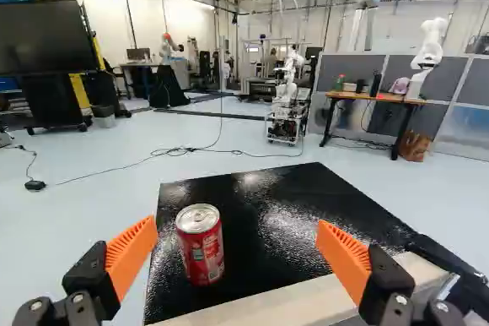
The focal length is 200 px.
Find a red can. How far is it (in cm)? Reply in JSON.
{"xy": [198, 223], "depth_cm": 26.2}
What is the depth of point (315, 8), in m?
6.601
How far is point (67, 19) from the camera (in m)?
2.530
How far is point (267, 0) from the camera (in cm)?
663.2
